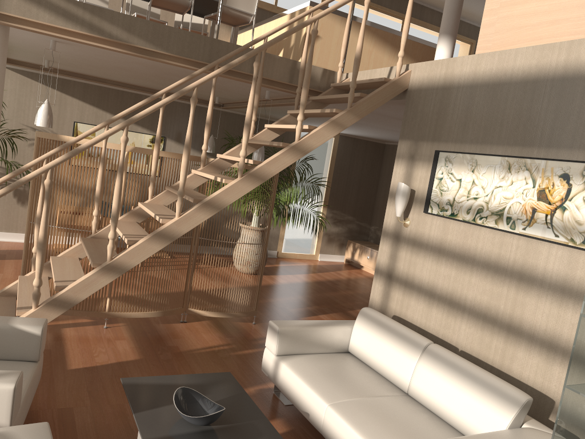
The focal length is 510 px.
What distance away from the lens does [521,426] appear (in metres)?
2.66

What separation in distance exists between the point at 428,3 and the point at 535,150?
24.6 ft

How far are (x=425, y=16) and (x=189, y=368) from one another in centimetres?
837

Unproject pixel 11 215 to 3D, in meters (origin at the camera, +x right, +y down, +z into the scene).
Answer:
(-3.94, -0.05, 7.11)

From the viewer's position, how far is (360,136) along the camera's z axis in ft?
30.3

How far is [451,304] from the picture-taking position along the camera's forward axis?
11.9 ft

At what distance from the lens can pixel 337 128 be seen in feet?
13.2

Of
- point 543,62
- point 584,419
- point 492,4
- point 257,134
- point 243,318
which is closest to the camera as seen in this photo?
point 584,419

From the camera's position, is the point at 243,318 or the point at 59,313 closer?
the point at 59,313

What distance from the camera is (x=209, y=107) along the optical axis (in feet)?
14.7

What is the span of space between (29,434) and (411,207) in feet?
10.1

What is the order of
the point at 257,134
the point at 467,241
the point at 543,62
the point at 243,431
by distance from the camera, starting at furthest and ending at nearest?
1. the point at 257,134
2. the point at 467,241
3. the point at 543,62
4. the point at 243,431

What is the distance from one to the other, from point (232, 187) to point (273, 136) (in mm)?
1248

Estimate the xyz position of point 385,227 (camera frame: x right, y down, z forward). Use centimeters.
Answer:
(80, 7, 436)

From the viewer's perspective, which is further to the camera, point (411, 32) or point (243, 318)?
point (411, 32)

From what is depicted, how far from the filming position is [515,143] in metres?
3.28

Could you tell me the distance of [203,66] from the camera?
15.0 feet

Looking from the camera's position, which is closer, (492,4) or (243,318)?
(492,4)

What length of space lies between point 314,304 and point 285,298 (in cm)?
38

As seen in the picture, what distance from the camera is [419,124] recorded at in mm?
4097

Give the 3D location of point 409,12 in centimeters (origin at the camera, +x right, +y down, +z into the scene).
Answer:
(96, -170, 415)

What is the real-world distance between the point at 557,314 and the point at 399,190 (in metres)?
1.51

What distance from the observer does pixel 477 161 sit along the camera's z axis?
352 centimetres
